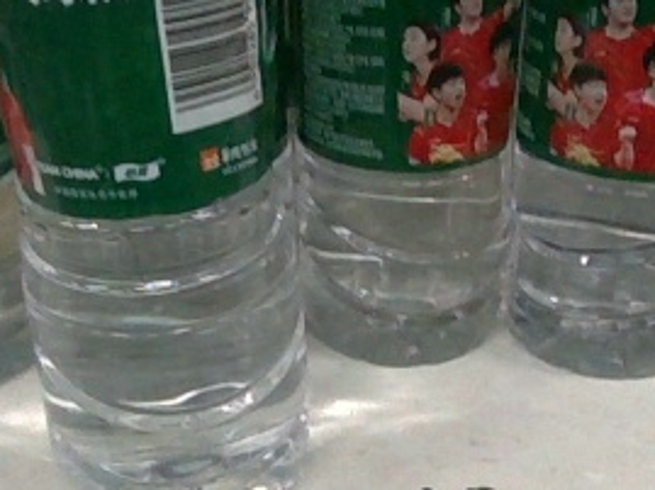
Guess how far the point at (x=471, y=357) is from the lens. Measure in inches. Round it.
11 in.

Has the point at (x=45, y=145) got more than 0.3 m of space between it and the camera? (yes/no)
No.

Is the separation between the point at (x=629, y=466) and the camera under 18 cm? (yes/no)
No.

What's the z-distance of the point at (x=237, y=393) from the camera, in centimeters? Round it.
21 cm.

